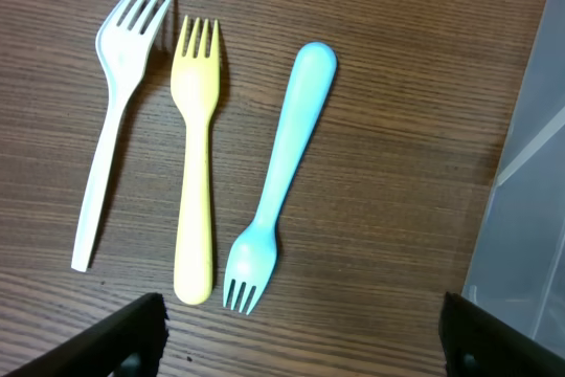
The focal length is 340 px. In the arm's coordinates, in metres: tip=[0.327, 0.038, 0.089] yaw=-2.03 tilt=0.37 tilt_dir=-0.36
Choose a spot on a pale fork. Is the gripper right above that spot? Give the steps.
Pale fork: pixel (196, 76)
Spot straight below the gripper: (309, 233)
Gap right in the image ≈ -0.061 m
Gap up in the image ≈ 0.085 m
Image right, in the arm's axes = (cos(yaw), sin(yaw)) = (cos(-2.03), sin(-2.03)) = (-0.443, -0.896)
Image up, in the arm's axes = (-sin(yaw), cos(yaw)) = (0.896, -0.443)
Move = gap right * image right + gap up * image up = -0.061 * (-0.443, -0.896) + 0.085 * (0.896, -0.443) = (0.103, 0.017) m
Target = tip + move = (0.327, 0.038) + (0.103, 0.017) = (0.430, 0.055) m
Length of the move = sqrt(0.103^2 + 0.017^2) = 0.104 m
Lined up (within 0.02 m)? 0.104 >= 0.02, so no
